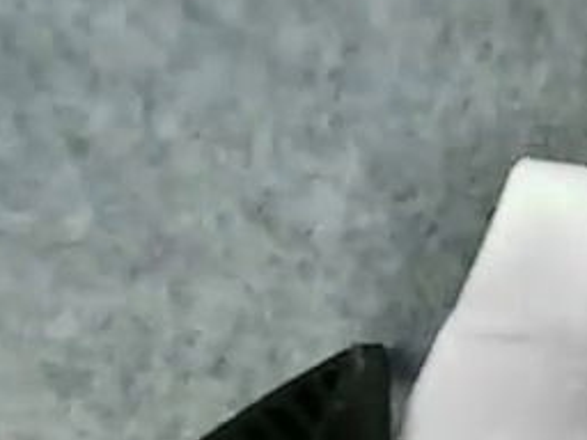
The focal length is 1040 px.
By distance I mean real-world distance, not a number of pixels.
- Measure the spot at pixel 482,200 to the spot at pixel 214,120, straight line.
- Estimated: 3.2 centimetres.
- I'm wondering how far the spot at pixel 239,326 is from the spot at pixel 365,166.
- They're about 2.6 centimetres apart.
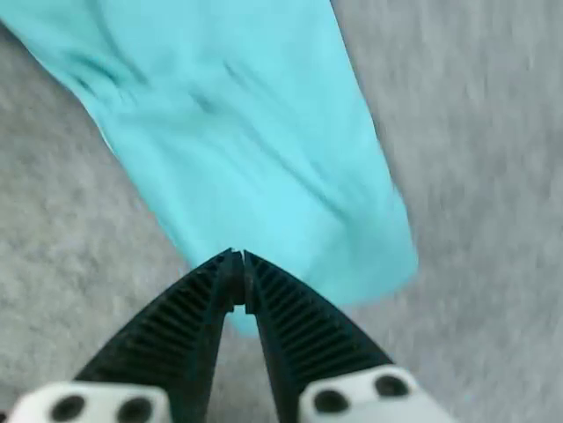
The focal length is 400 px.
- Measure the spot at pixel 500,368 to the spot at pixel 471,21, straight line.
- Estimated: 23.4 centimetres.
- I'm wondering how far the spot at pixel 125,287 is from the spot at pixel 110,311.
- They're about 1.9 centimetres apart.
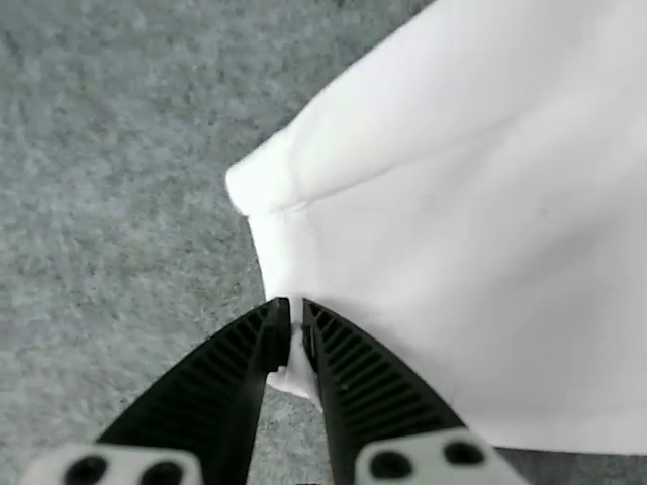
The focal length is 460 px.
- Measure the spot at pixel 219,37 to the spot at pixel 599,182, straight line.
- Estimated: 11.2 centimetres.
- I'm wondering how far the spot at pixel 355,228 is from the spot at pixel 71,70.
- They're about 9.2 centimetres apart.
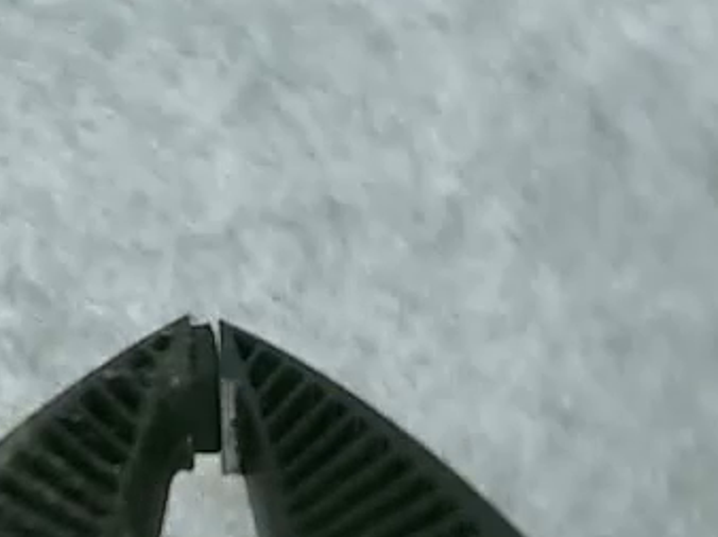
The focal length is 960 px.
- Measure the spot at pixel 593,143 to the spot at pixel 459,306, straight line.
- Estimated: 5.3 centimetres.
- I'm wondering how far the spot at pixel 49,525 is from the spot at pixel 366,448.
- They're about 3.4 centimetres apart.
